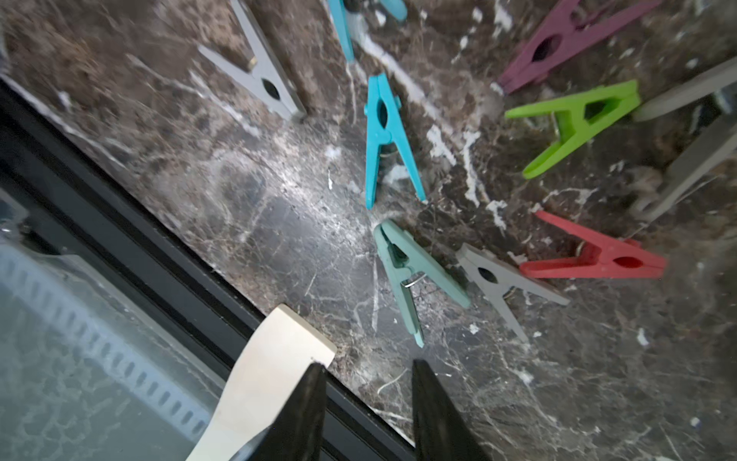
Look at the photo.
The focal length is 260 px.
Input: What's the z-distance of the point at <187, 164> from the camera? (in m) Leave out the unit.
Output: 0.149
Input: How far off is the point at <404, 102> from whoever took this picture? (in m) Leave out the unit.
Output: 0.123
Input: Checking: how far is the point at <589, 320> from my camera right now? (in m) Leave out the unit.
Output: 0.135
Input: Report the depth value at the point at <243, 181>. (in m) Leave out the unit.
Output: 0.146
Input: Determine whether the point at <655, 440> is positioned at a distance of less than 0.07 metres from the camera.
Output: no
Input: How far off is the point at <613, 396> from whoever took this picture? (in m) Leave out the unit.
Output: 0.143
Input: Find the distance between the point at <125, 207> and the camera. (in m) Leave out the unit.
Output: 0.162
